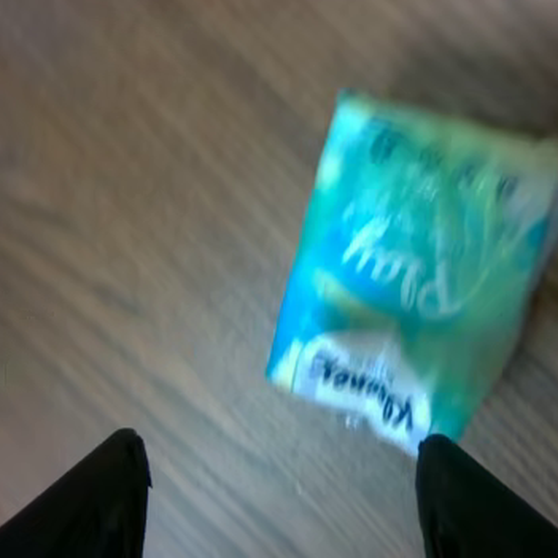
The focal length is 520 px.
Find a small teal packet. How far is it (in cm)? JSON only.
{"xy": [445, 191], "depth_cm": 10.0}
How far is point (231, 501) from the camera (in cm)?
18.5
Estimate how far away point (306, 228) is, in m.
0.120
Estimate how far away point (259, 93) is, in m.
0.146
